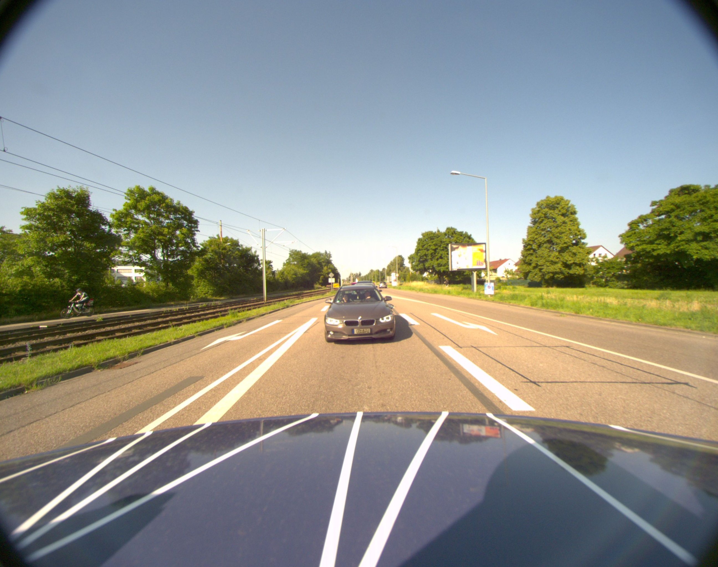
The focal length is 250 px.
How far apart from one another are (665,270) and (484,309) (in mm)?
37845

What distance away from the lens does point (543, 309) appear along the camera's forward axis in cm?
1273

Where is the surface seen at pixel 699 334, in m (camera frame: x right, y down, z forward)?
(9.15, 1.29, 6.80)

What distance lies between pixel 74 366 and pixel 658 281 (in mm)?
53113

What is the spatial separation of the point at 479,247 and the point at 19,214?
36303 millimetres

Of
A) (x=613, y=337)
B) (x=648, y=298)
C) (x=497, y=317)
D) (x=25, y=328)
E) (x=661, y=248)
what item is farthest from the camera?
(x=661, y=248)

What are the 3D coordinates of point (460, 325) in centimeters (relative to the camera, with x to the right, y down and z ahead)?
(364, 143, 918)

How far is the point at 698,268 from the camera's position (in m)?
28.2

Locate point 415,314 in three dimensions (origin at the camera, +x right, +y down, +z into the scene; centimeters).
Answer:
(267, 139, 1232)

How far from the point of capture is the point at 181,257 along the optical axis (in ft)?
92.7

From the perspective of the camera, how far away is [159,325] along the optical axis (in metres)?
12.0

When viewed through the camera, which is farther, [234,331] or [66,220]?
[66,220]

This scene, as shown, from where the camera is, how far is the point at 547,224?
39470 mm

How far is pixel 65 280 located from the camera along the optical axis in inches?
704

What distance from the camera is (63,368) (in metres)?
5.33

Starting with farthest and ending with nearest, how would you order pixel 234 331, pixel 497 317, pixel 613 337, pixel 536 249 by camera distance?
pixel 536 249
pixel 497 317
pixel 234 331
pixel 613 337

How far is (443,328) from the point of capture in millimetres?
8651

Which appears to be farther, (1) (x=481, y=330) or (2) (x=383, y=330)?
(1) (x=481, y=330)

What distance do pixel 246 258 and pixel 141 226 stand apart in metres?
16.9

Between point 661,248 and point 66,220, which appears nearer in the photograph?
point 66,220

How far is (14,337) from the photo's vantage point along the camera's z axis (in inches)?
405

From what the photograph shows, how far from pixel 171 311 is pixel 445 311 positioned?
61.6 ft

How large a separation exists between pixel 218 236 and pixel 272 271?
1455 cm
